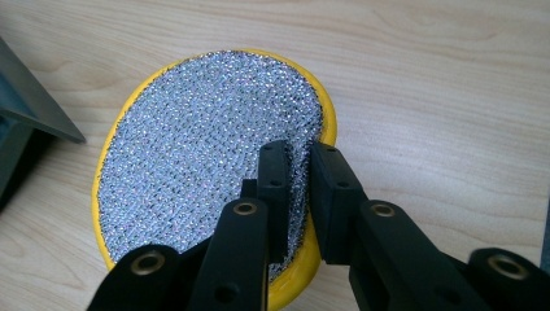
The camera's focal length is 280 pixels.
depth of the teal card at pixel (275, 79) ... Not in this picture.
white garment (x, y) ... No white garment visible.
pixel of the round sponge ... (200, 149)
